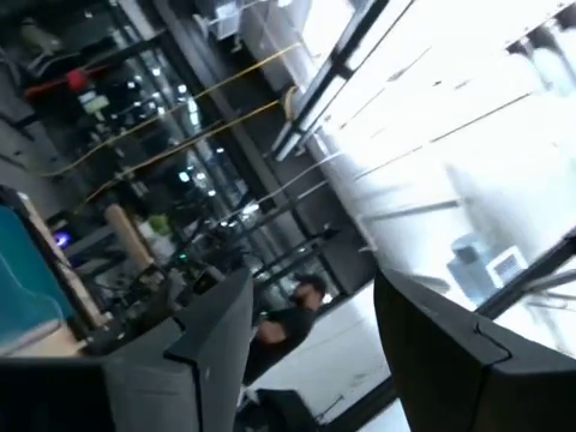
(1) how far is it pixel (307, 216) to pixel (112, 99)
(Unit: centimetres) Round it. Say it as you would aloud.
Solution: two hundred thirty-nine centimetres
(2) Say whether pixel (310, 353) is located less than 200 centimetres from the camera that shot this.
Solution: no
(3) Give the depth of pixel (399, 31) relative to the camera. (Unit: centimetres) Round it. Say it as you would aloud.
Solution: two hundred fifty-six centimetres
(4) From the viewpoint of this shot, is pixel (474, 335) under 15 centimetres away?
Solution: yes
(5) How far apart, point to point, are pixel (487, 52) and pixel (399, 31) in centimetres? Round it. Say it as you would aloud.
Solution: sixty-four centimetres
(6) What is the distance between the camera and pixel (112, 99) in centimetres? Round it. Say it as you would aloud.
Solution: three hundred ninety-eight centimetres
